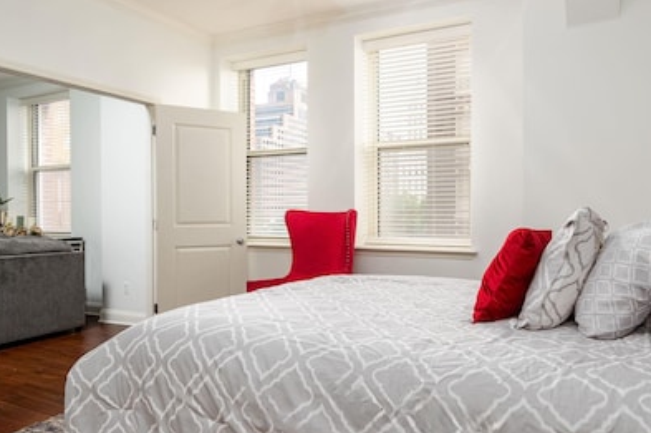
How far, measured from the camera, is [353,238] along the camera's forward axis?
12.7 feet

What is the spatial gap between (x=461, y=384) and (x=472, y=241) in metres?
2.53

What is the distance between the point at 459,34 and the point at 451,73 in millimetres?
308

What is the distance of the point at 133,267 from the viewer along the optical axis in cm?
515

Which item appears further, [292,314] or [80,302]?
[80,302]

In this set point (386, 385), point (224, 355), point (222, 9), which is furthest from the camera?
point (222, 9)

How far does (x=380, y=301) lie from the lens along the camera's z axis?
79.2 inches

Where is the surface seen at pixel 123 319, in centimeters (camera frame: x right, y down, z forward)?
(-198, 103, 525)

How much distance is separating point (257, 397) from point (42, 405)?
2.32 meters

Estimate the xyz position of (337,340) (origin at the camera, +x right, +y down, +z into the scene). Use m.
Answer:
(0.04, 0.35, 1.35)

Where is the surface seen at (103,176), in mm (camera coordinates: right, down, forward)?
(-2239, -411, 5432)

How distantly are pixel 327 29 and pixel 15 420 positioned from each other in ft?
11.2

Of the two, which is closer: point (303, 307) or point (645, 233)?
point (645, 233)

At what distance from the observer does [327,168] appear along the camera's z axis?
422 centimetres

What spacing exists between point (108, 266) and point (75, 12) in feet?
8.43

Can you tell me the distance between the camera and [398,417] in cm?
112

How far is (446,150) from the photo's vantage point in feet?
12.3

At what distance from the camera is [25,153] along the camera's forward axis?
6.98 m

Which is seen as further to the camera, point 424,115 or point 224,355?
point 424,115

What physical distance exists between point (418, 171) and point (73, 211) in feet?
13.6

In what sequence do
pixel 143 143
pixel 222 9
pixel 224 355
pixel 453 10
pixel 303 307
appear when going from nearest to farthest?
pixel 224 355, pixel 303 307, pixel 453 10, pixel 222 9, pixel 143 143

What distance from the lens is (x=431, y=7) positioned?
146 inches

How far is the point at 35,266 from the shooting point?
4656 millimetres
